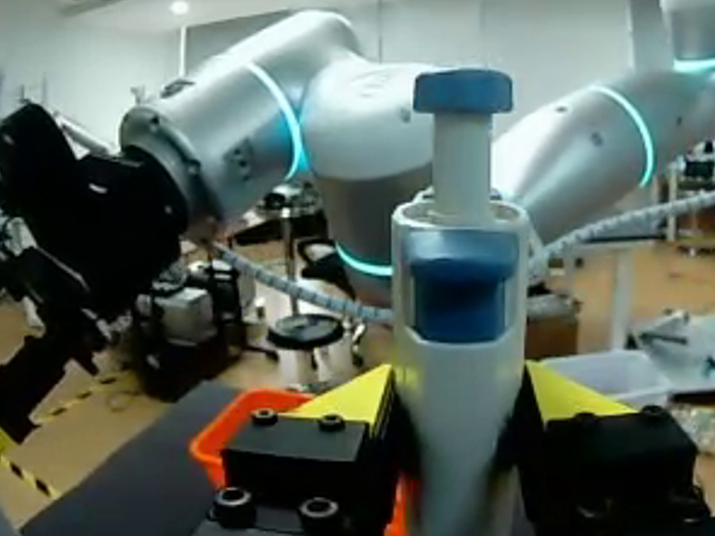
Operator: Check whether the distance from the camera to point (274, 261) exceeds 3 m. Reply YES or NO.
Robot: YES
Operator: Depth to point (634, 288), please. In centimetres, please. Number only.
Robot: 315.1
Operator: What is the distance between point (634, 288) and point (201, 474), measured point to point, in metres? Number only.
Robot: 3.294
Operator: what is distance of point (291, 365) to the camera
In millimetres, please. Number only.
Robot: 2565
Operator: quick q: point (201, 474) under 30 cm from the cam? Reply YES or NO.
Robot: NO
